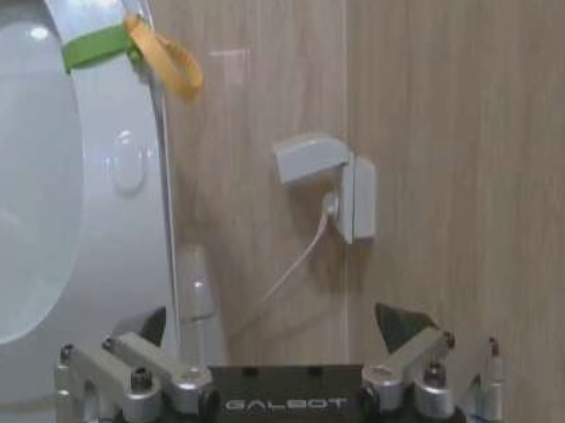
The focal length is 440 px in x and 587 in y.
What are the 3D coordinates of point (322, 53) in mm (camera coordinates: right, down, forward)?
(77, -227, 835)

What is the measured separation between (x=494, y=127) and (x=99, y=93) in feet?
1.300

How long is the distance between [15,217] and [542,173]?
53.0cm

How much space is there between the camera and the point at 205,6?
31.27 inches

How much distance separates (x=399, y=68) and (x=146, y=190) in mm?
377

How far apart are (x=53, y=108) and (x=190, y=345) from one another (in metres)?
0.314

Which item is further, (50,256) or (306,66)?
(306,66)

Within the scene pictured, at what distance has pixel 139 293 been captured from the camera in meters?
0.432

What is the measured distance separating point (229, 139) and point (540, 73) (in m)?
0.558

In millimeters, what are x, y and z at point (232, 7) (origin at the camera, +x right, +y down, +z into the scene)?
(-93, -286, 803)

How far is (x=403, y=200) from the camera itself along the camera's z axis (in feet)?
2.037

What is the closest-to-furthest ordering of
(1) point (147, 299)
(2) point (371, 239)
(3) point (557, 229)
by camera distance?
1. (3) point (557, 229)
2. (1) point (147, 299)
3. (2) point (371, 239)

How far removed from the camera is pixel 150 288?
434 mm

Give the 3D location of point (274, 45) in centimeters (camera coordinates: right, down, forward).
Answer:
(-1.5, -23.6, 82.2)

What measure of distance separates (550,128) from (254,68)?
557mm

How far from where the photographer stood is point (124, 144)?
1.439ft

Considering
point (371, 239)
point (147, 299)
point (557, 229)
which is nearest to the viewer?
point (557, 229)

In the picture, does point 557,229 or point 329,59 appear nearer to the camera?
point 557,229

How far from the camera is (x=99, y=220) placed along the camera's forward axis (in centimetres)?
42.8

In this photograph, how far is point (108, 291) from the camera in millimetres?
429

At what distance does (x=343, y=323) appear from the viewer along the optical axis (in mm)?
877

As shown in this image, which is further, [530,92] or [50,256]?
[50,256]

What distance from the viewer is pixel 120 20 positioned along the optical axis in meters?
0.459
